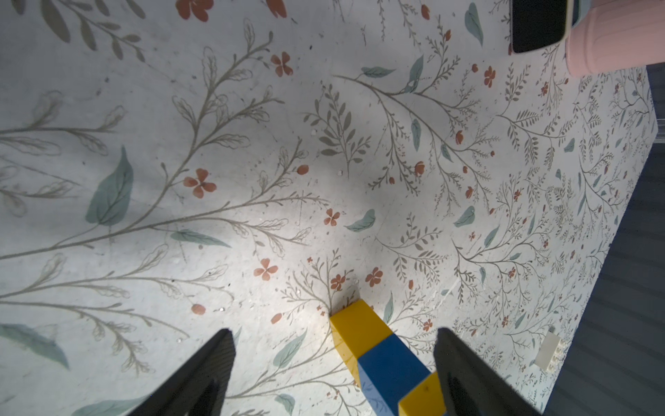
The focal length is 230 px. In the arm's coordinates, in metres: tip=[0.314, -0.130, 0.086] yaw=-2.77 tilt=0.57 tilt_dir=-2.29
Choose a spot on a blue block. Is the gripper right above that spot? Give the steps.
Blue block: pixel (391, 370)
Where the gripper would land: (279, 268)
Gap right in the picture ≈ 0.048 m
Gap up in the picture ≈ -0.050 m
Picture right, in the arm's axes = (cos(yaw), sin(yaw)) = (cos(-2.77), sin(-2.77)) = (-0.932, -0.363)
Picture up, in the arm's axes = (-sin(yaw), cos(yaw)) = (0.363, -0.932)
Move = gap right * picture right + gap up * picture up = 0.048 * (-0.932, -0.363) + (-0.050) * (0.363, -0.932) = (-0.063, 0.029) m
Goal = tip + move = (0.314, -0.130) + (-0.063, 0.029) = (0.251, -0.101) m
Length of the move = sqrt((-0.063)^2 + 0.029^2) = 0.069 m
Lined up (within 0.02 m)? 0.069 >= 0.02, so no
